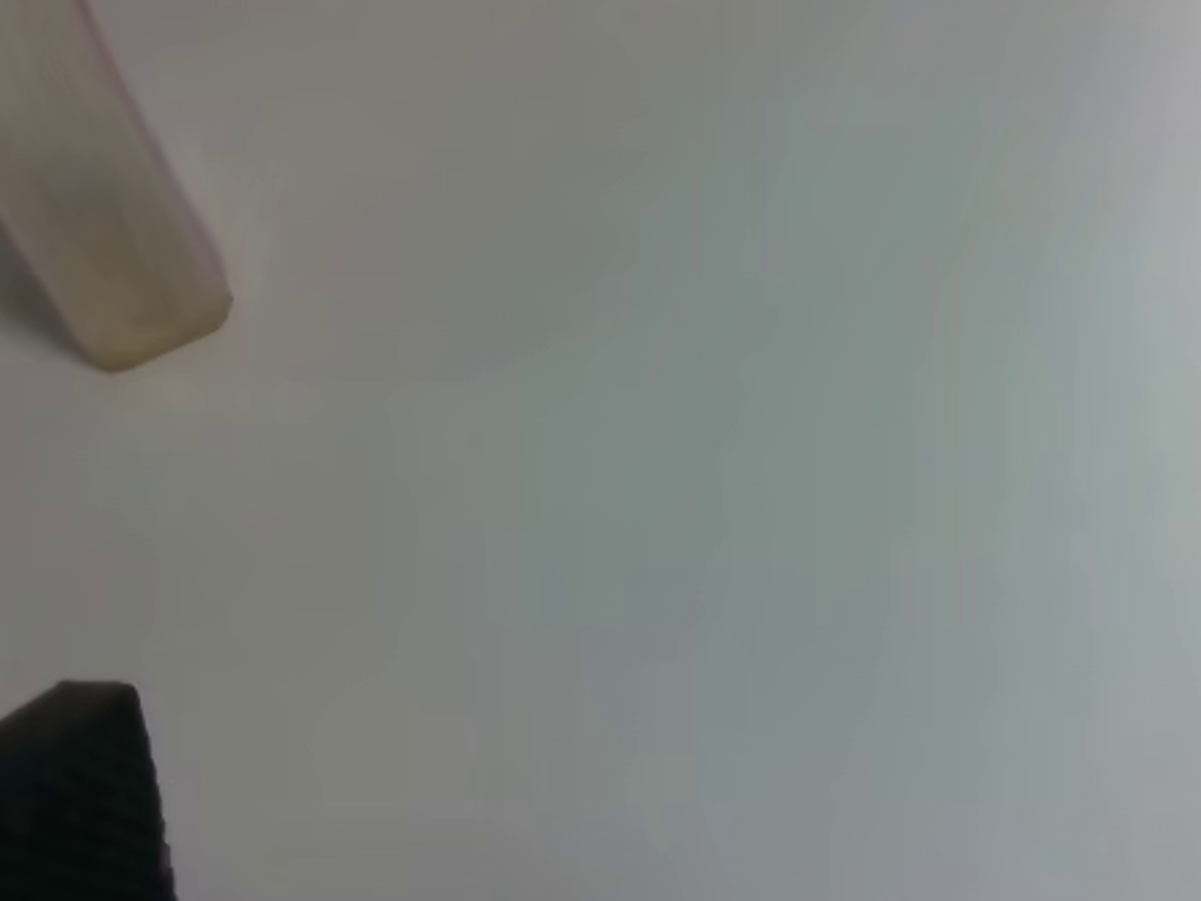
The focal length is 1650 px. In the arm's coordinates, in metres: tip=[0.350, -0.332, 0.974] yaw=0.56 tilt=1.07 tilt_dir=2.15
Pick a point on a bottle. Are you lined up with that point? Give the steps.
Bottle: pixel (61, 135)
Going straight down, the gripper lands: below the image
Error right in the image ≈ -0.210 m
Error up in the image ≈ 0.289 m
Image right, in the arm's axes = (cos(yaw), sin(yaw)) = (cos(0.56), sin(0.56)) = (0.847, 0.531)
Image up, in the arm's axes = (-sin(yaw), cos(yaw)) = (-0.531, 0.847)
Move = error right × image right + error up × image up = -0.210 × (0.847, 0.531) + 0.289 × (-0.531, 0.847) = (-0.331, 0.133) m
Target = tip + move = (0.350, -0.332) + (-0.331, 0.133) = (0.019, -0.199) m
Distance to move = √((-0.331)² + 0.133²) = 0.357 m
Lined up (within 0.02 m)? 0.357 ≥ 0.02, so no
